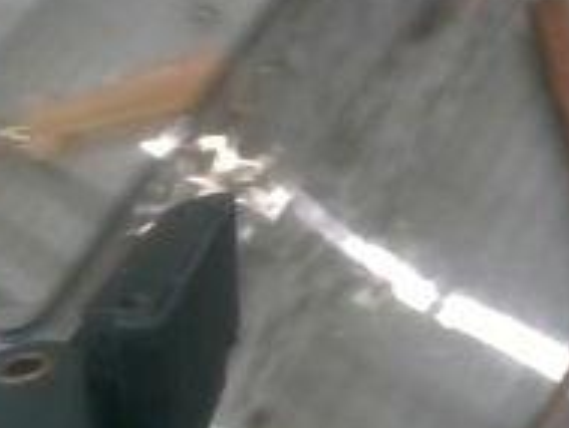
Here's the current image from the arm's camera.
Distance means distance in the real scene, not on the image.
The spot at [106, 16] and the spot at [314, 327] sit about 16 centimetres from each other.
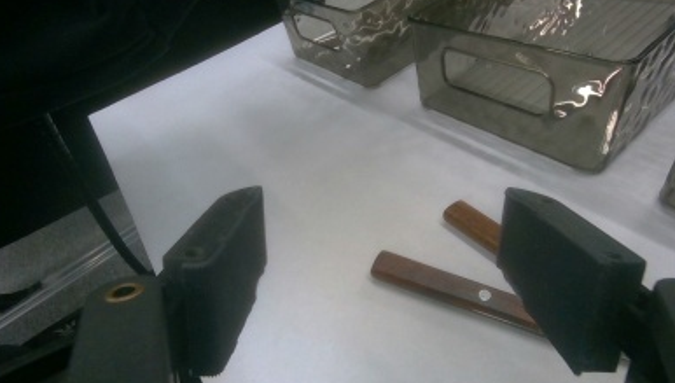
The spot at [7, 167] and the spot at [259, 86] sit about 121 centimetres from each other.
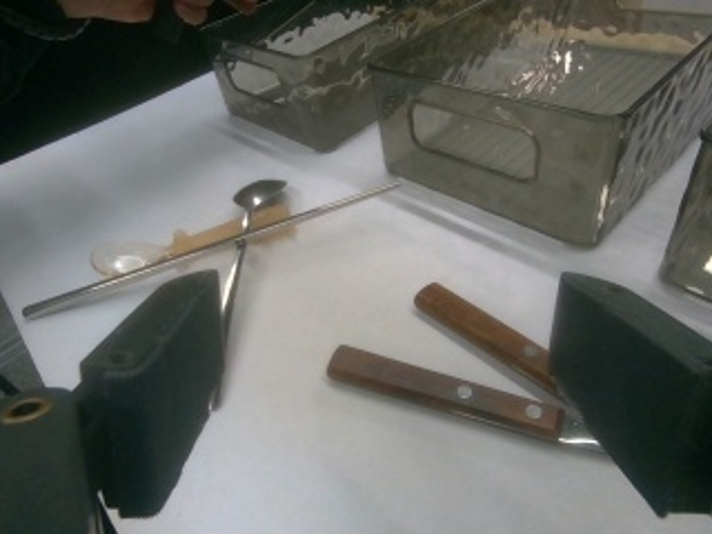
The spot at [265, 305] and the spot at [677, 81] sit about 23 centimetres from each other.
